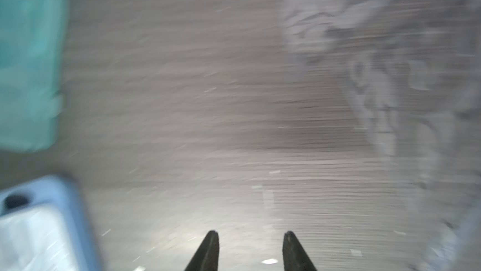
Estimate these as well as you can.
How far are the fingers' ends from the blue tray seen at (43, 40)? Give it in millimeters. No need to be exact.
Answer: The blue tray seen at (43, 40) is 279 millimeters away.
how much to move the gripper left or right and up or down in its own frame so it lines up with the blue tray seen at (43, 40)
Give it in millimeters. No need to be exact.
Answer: The in-plane displacement from the gripper axis to the blue tray seen at (43, 40) amounts to 222 millimeters to the left and 83 millimeters up.
